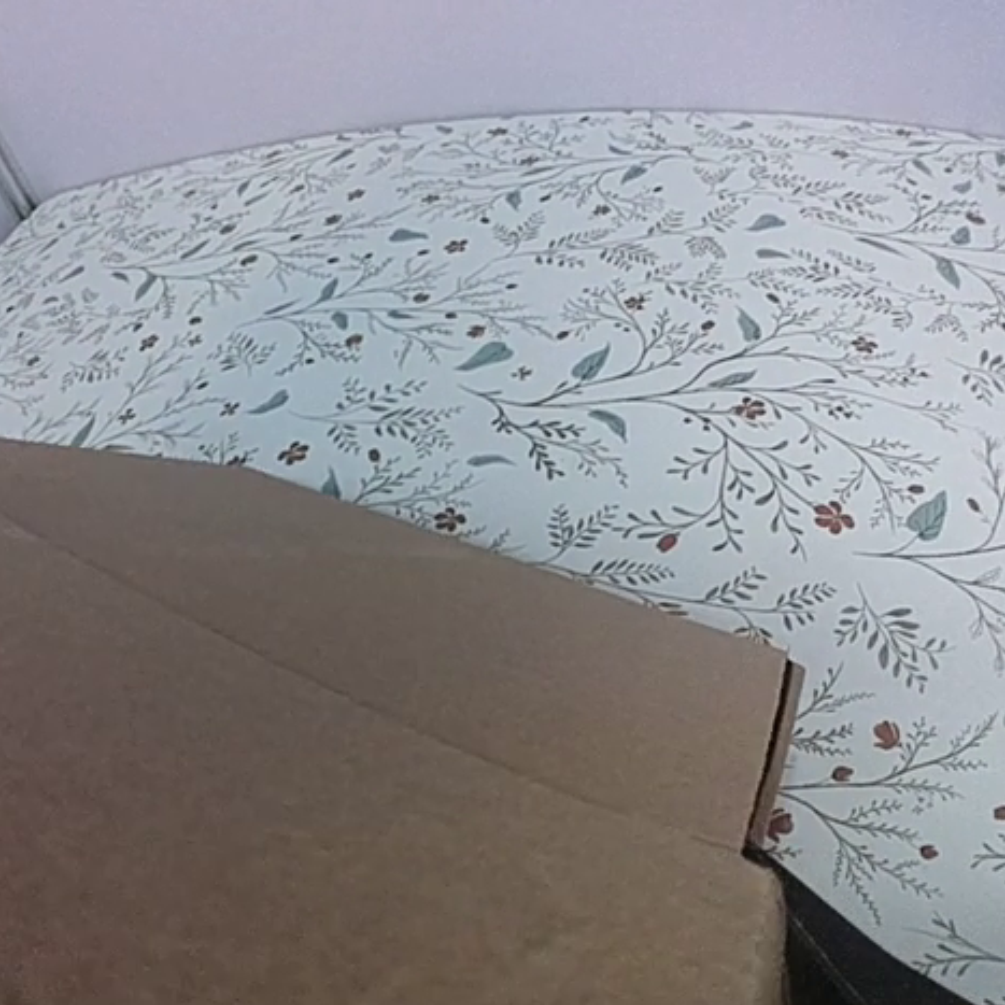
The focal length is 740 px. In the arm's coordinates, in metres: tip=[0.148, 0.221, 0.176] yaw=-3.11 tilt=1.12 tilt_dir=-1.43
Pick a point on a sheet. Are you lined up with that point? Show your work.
Sheet: at (773, 377)
Going straight down, the gripper lands at: (555, 956)
Gap right in the image ~ 0.144 m
Gap up in the image ~ 0.260 m
Image right, in the arm's axes = (cos(yaw), sin(yaw)) = (cos(-3.11), sin(-3.11)) = (-1.000, -0.032)
Image up, in the arm's axes = (-sin(yaw), cos(yaw)) = (0.032, -1.000)
Move = gap right * image right + gap up * image up = 0.144 * (-1.000, -0.032) + 0.260 * (0.032, -1.000) = (-0.136, -0.265) m
Target = tip + move = (0.148, 0.221) + (-0.136, -0.265) = (0.012, -0.044) m
Distance to move = sqrt((-0.136)**2 + (-0.265)**2) = 0.298 m
Lined up (within 0.02 m)? 0.298 >= 0.02, so no
